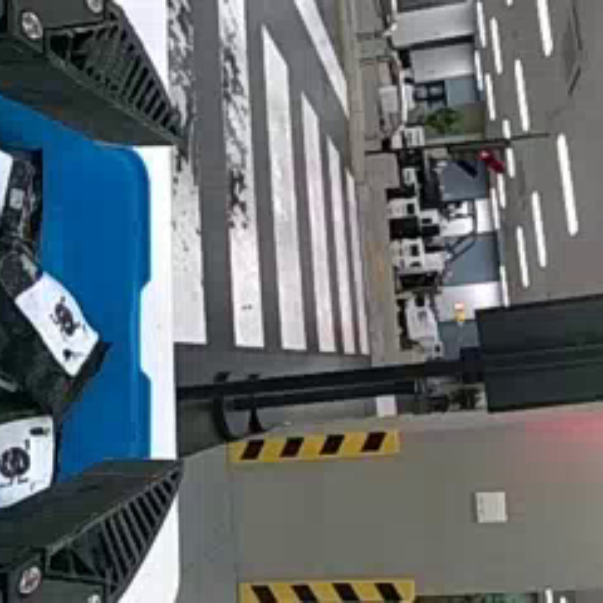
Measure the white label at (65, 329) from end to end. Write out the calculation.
Real span ≈ 6.0 cm
Opposite edges: (35, 287), (86, 359)
Span in the image = √((86 − 35)² + (359 − 287)²) = 88 px
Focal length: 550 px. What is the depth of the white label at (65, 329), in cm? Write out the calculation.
Depth = focal length × real span ÷ span in the image = 550 × 6.0 ÷ 88 = 37.5 cm
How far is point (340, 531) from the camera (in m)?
2.418
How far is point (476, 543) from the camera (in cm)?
233.1
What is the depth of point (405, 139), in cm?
815.8
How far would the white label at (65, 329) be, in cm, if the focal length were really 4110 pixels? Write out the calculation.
Depth = focal length × real span ÷ span in the image = 4110 × 6.0 ÷ 88 = 280.2 cm
